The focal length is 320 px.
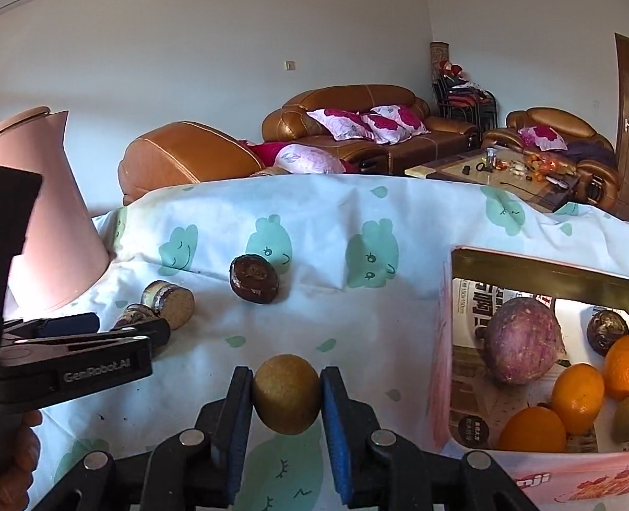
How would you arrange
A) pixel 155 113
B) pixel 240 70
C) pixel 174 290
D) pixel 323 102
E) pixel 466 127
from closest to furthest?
pixel 174 290 < pixel 155 113 < pixel 240 70 < pixel 323 102 < pixel 466 127

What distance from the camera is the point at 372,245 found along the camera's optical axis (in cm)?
25.7

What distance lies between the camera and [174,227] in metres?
0.306

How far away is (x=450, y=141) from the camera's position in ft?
8.765

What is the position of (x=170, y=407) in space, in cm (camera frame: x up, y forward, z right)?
(-9.0, 16.2, -8.6)

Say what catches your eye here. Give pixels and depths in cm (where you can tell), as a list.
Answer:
- purple fruit [521, 342]: 13.6 cm
- small yellow-brown fruit [286, 394]: 10.1 cm
- pink box [442, 352]

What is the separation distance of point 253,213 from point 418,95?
4183 millimetres

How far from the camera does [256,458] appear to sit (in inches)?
5.26

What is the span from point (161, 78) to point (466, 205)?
232.3cm

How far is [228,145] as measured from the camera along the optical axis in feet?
3.755

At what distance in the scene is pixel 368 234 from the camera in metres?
0.258

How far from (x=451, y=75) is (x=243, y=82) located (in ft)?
8.736

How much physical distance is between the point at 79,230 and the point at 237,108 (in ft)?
7.727

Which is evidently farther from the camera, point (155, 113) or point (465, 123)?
point (465, 123)

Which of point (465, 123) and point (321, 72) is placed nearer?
point (321, 72)

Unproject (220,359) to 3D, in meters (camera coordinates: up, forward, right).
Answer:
(-0.067, 0.193, -0.060)

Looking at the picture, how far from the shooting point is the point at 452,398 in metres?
0.155

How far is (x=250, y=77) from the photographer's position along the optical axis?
227.9cm
